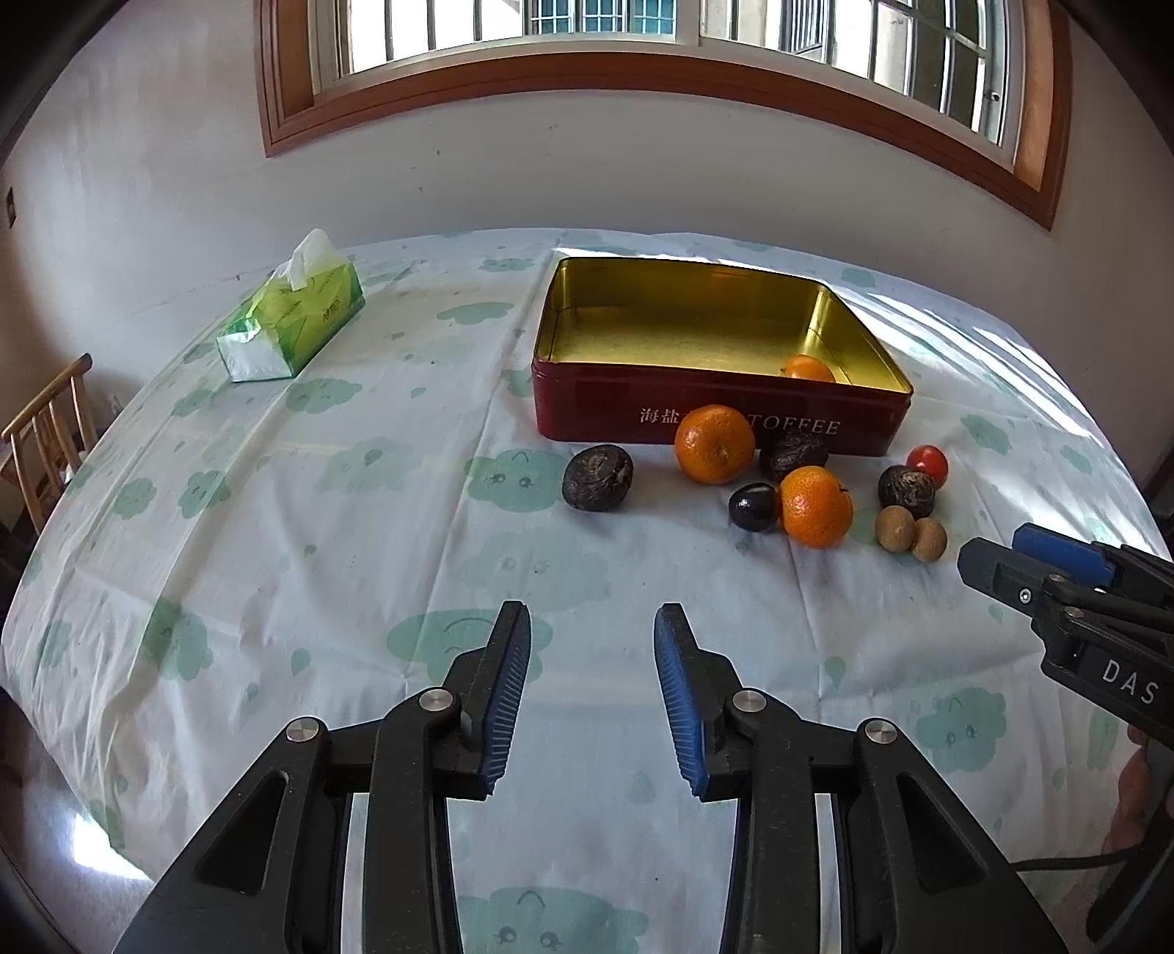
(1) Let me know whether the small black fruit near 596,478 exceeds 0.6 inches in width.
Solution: Yes.
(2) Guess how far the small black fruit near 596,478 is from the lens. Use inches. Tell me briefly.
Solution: Maybe 8.3 inches.
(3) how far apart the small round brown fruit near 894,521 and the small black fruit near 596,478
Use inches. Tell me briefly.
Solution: Roughly 6.2 inches.
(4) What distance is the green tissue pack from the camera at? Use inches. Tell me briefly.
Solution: Close to 12.7 inches.
